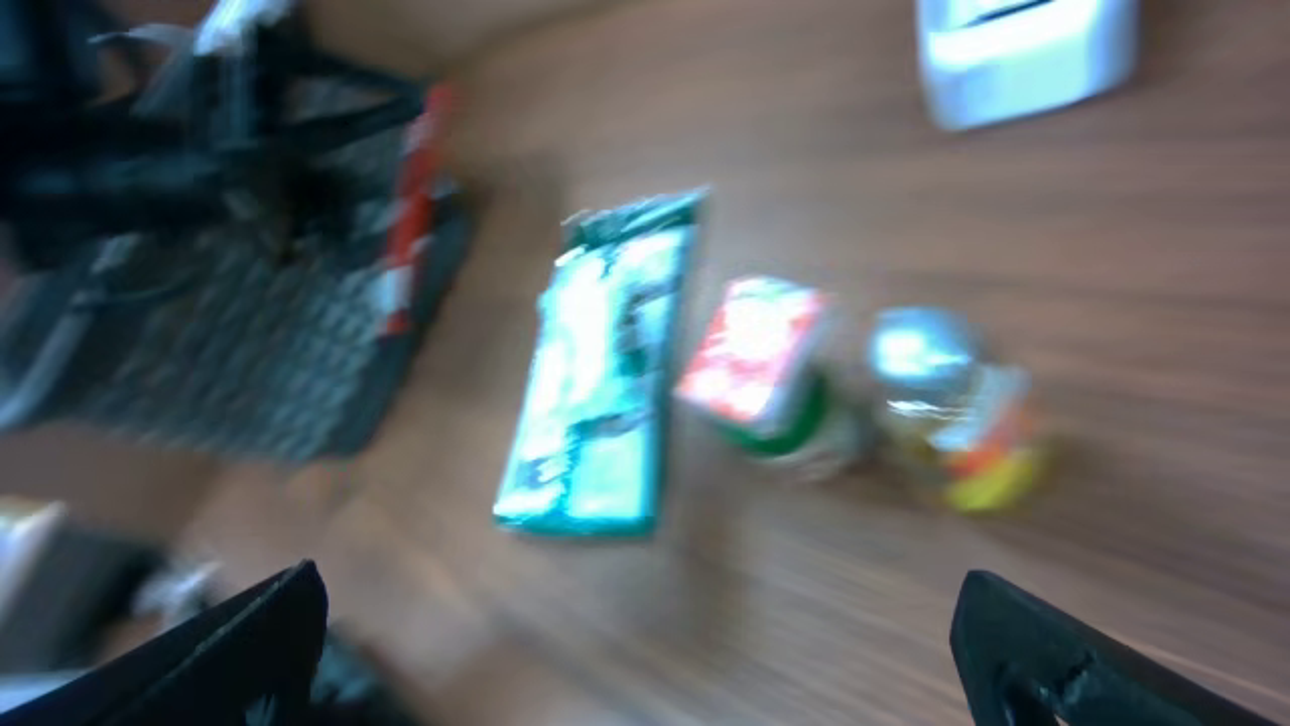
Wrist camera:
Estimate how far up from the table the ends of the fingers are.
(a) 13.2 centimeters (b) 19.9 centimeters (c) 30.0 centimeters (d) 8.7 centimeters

c

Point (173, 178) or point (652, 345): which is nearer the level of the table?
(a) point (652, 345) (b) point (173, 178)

a

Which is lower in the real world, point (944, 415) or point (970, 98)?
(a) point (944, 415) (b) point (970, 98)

b

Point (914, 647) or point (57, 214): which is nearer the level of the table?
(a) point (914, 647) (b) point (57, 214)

a

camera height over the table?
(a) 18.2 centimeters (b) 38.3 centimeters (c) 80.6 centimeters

b

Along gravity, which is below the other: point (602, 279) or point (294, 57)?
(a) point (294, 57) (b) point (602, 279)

b

